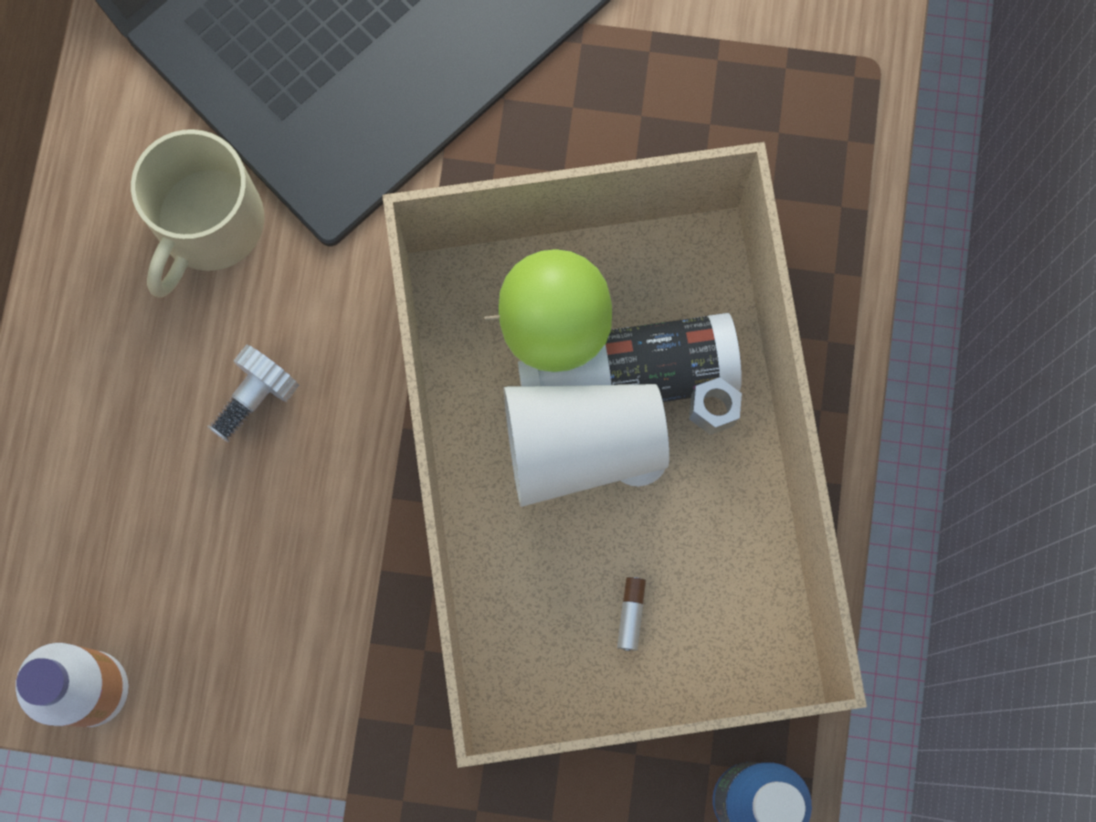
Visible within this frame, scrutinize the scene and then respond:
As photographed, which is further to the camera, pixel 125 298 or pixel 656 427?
pixel 125 298

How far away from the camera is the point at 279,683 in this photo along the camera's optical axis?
3.848 ft

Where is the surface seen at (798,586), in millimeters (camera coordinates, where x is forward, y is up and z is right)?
(1180, -125, 178)

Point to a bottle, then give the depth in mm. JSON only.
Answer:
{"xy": [71, 686], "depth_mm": 1074}

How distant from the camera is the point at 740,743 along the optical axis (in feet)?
3.809

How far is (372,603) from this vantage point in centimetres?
118.4

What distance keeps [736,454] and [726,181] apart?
0.641ft

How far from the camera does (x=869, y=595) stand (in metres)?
2.030

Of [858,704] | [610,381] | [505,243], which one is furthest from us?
[505,243]

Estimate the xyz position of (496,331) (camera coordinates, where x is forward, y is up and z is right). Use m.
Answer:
(1.219, 0.059, -0.038)

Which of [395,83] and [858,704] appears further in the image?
[395,83]

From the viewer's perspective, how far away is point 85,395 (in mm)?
1215

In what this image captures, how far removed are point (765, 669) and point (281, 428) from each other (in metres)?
0.388

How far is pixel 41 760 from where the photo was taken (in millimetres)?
1993

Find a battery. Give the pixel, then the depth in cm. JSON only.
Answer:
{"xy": [631, 614], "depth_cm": 116.2}

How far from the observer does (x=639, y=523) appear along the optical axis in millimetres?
1189

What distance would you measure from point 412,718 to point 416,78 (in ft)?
1.555

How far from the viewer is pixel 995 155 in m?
2.035

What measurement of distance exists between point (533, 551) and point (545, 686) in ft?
0.313
